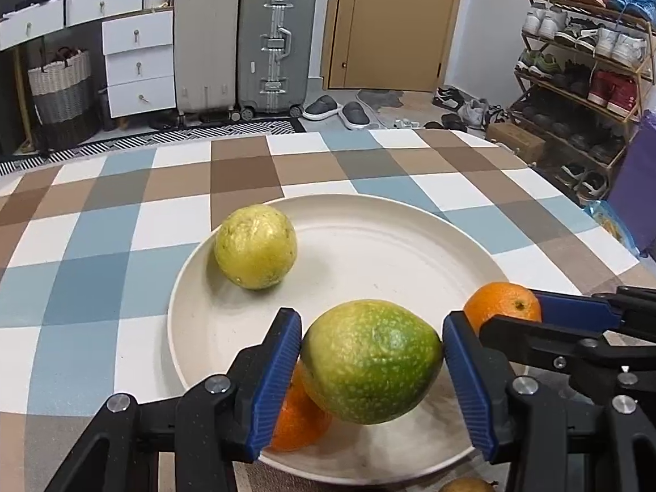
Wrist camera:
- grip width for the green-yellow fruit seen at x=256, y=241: 5.1 centimetres.
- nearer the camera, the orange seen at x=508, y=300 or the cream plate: The orange.
